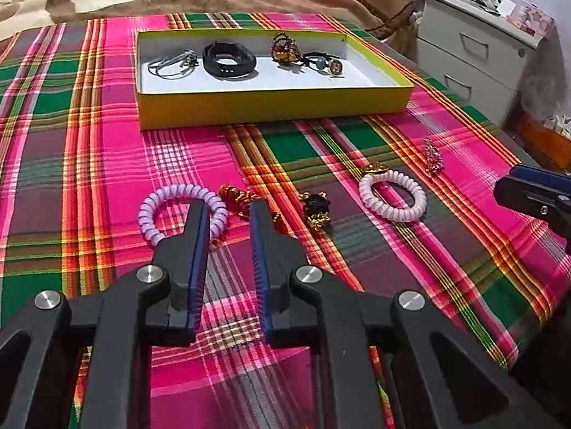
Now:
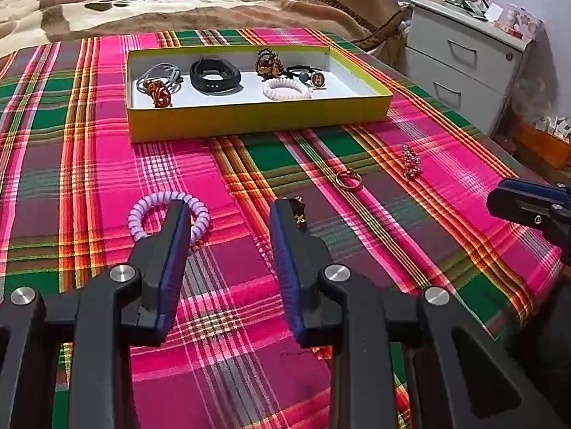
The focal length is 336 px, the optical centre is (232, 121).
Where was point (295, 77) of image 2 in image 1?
[312, 64]
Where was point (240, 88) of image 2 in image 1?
[255, 74]
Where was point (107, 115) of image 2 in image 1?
[115, 100]
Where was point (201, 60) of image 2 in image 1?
[214, 43]
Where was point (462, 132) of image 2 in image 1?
[480, 127]
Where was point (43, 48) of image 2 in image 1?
[47, 30]
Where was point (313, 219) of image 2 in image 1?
[338, 216]
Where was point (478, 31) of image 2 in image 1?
[491, 25]
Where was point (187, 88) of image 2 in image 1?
[200, 73]
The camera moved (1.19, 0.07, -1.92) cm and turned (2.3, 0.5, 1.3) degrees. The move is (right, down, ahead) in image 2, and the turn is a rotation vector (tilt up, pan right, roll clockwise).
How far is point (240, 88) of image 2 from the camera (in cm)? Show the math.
Match in image 1: (255, 74)
Lens distortion: small
Corrected for the turn = (255, 74) rotated by (-2.3, -0.5, -1.3) degrees = (251, 87)
Parallax in x = 251 - 240 = 11 px
Pixels from centre = 251 - 232 = 19 px
Depth = (focal length × move right - pixels from centre × move ahead) / parallax = (336 × 1.19 - 19 × (-1.92)) / 11 = (399.84 - (-36.48)) / 11 = 436.32 / 11 = 39.7 cm
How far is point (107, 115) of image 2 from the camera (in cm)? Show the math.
Match in image 1: (115, 100)
Lens distortion: too large to triangulate
Depth by eye ≈ 32.3 cm
